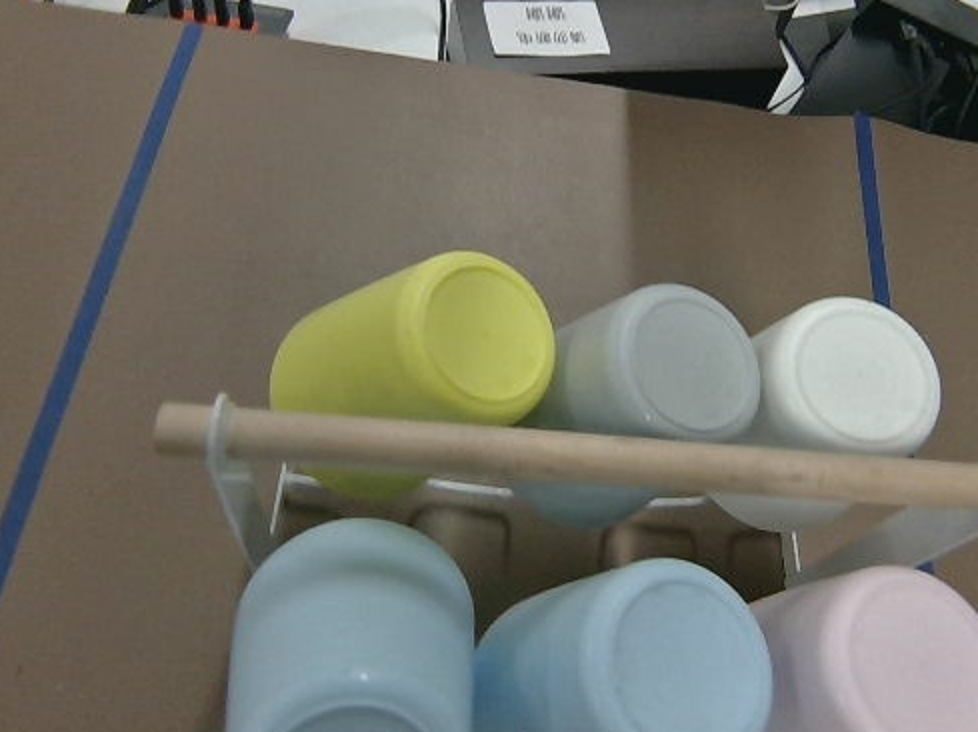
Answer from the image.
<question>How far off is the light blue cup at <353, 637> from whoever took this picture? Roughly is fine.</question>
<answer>Around 24 cm.</answer>
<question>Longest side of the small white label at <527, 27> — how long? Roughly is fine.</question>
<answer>Around 8 cm.</answer>
